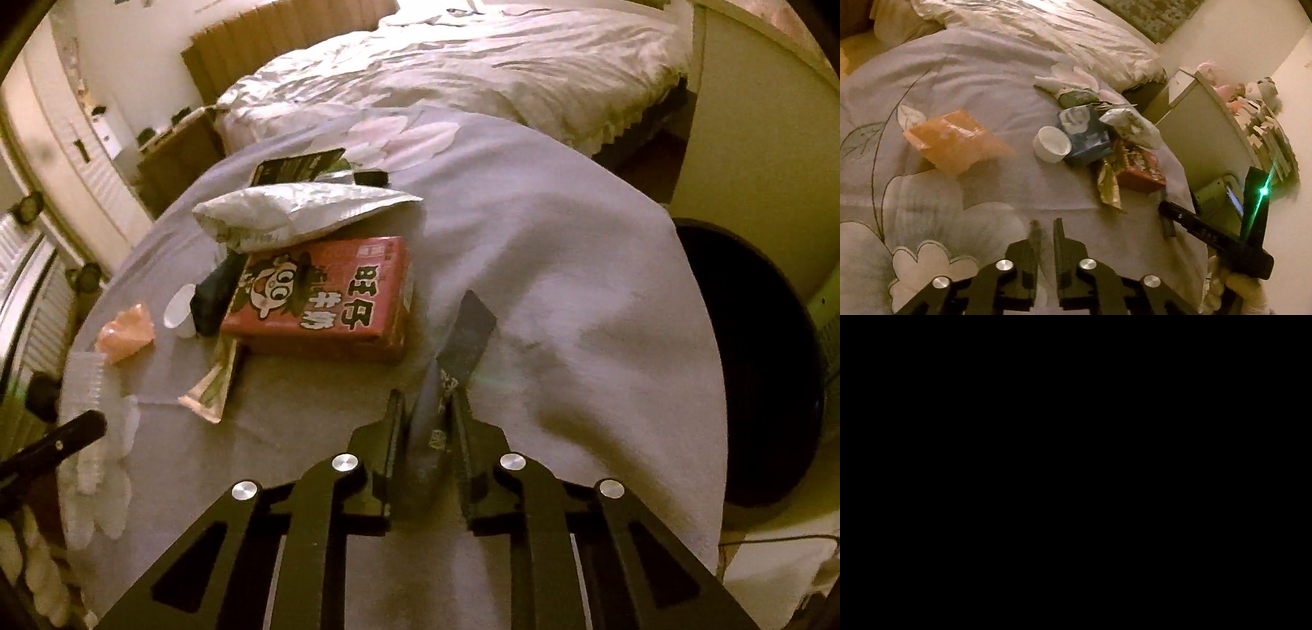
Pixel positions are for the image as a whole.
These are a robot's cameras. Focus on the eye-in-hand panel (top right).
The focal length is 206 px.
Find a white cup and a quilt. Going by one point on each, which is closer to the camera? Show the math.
White cup: pixel (1053, 145), depth ≈ 19.6 cm
Quilt: pixel (884, 160), depth ≈ 11.5 cm
Depths: 11.5 < 19.6
Closer to the camera: quilt
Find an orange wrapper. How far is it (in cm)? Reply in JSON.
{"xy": [954, 141], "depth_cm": 13.6}
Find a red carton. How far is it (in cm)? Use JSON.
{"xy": [1143, 171], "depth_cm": 22.1}
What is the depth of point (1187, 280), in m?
0.206
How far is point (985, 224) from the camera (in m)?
0.137
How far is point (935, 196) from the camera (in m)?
0.127
